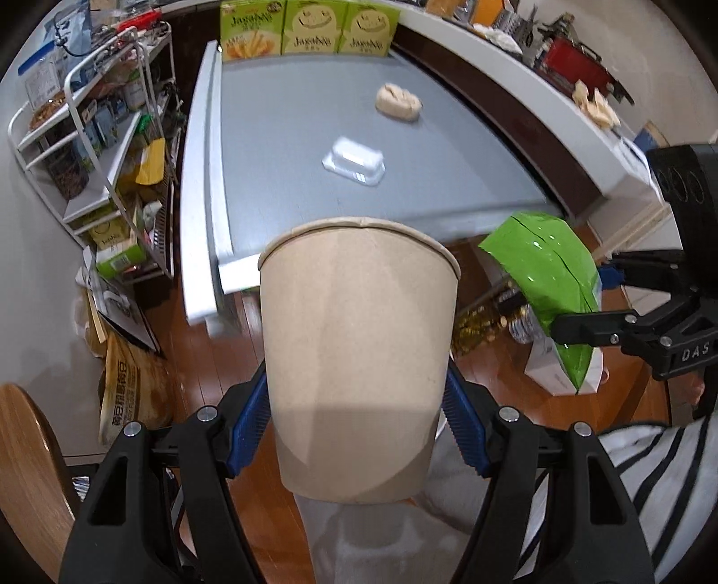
Comparing how far the white plastic tray at <354, 161> and the point at <196, 405> are from the camera, the nearer is the white plastic tray at <354, 161>.
The distance from the camera to the point at <317, 227> comes out to 8.8 cm.
The distance from the camera to the tabletop at <448, 179> is 23.7 cm.
The brown paper cup at <359, 350> appears at a camera distance of 7.4 cm.
The scene depth at the point at <523, 341> is 101.1 cm.
Taking depth into account, the tabletop at <448, 179> and the point at <441, 89> are 26.3 cm apart.
Looking through the camera, the point at <441, 89> is about 35.0 cm away.
Measured from the camera, the point at <512, 451> is 5.5 cm away.
